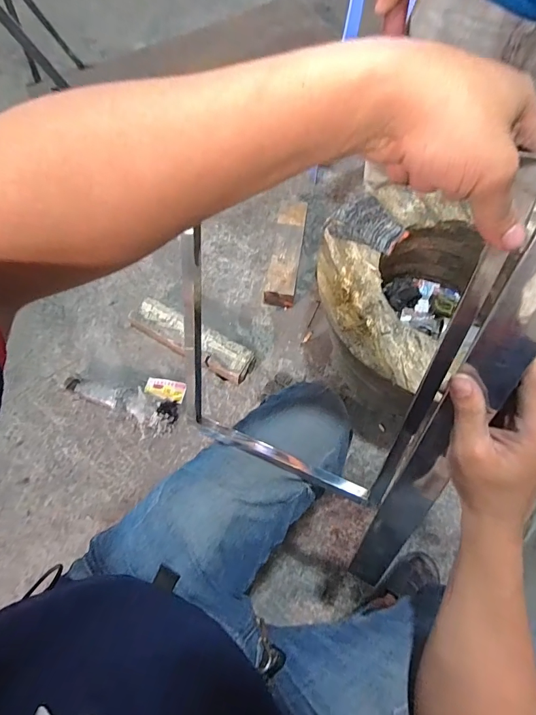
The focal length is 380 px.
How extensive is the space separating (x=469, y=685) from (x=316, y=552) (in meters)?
0.644

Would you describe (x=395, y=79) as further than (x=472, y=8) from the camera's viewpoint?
No

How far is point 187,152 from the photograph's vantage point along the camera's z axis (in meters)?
0.167

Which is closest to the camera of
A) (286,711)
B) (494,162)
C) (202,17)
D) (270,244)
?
(494,162)

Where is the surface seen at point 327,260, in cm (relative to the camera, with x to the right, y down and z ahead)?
(12.2, -20.0, 77.2)

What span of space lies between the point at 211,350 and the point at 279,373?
20.6 centimetres

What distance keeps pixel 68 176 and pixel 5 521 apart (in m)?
1.143

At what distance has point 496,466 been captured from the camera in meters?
0.280

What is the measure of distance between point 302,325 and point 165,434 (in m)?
0.511

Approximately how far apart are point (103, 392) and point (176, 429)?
0.744ft

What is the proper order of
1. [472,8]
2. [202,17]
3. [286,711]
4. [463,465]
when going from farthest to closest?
[202,17] > [472,8] > [286,711] > [463,465]

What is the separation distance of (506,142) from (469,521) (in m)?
0.280

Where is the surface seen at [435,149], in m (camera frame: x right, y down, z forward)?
(0.081, -0.101, 0.183)

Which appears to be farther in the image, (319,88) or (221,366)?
(221,366)

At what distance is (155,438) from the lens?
3.377 ft

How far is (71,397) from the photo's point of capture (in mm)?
1072

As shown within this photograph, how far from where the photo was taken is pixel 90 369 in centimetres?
110.7

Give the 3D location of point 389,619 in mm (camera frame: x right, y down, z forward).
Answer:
(142, 306, 438)

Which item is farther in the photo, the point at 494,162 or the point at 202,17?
the point at 202,17

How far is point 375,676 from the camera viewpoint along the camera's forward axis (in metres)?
0.386

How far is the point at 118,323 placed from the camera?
117.3 centimetres

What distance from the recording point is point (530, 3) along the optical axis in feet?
1.818

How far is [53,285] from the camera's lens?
20.5 cm
